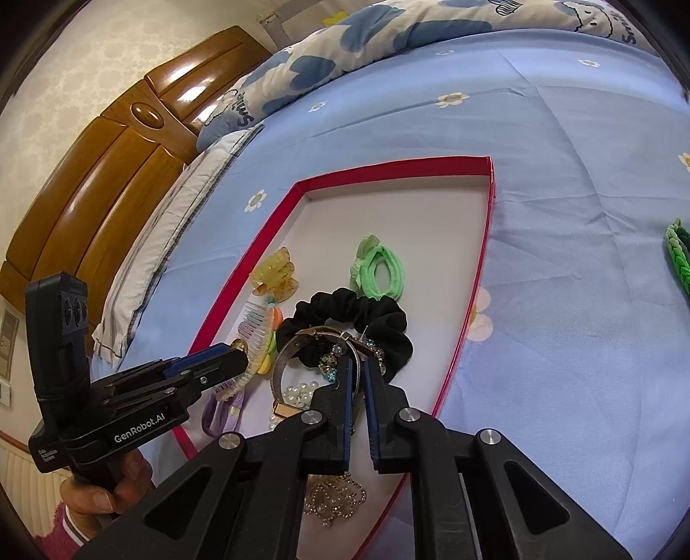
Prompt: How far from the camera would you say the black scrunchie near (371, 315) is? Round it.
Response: 0.15 m

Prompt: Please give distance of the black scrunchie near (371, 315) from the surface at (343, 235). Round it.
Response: 0.10 m

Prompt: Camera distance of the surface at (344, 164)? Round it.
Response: 0.29 m

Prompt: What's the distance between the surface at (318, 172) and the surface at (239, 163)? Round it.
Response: 0.36 m

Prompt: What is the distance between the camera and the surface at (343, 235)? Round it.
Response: 0.23 m

